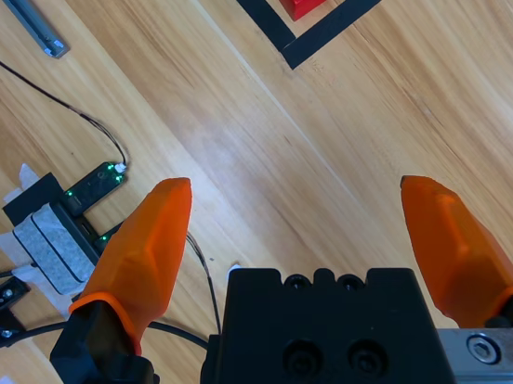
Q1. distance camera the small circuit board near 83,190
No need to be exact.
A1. Roughly 32 cm from the viewpoint.

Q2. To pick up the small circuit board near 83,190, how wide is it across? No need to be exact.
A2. Somewhere near 2 cm.

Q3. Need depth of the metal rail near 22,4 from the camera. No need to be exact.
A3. It's about 31 cm away.

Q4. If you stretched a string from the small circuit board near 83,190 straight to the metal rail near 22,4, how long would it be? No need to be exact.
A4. I get 17 cm.

